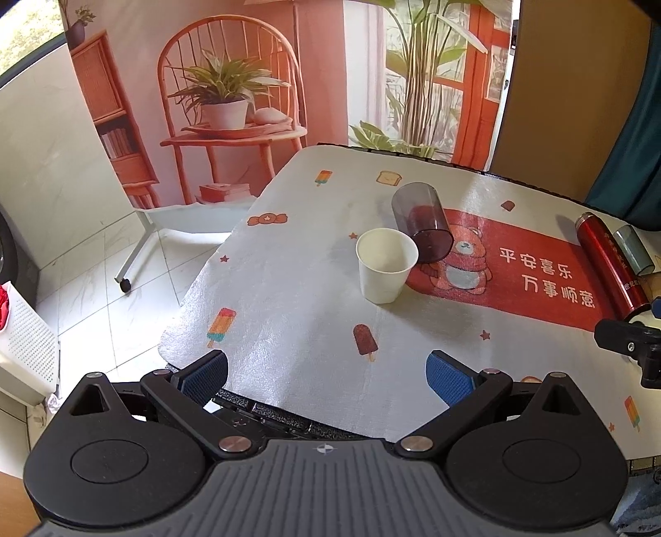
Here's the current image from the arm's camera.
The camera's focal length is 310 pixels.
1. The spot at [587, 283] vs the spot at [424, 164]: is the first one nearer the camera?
Yep.
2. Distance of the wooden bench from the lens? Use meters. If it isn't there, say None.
None
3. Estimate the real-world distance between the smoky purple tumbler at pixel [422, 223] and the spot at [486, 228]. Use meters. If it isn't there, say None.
0.157 m.
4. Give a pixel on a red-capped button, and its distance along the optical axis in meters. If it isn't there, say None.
None
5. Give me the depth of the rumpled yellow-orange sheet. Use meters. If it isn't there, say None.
None
